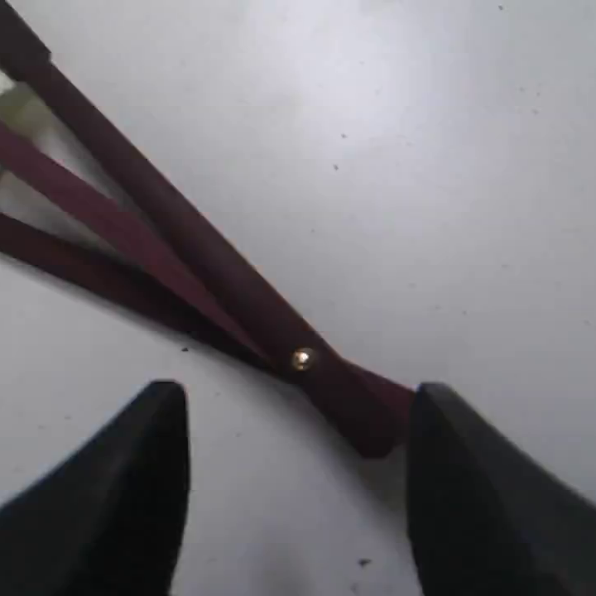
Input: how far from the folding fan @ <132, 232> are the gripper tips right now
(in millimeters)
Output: approximately 94 millimeters
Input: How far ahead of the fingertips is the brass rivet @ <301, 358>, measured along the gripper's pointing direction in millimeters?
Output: approximately 60 millimeters
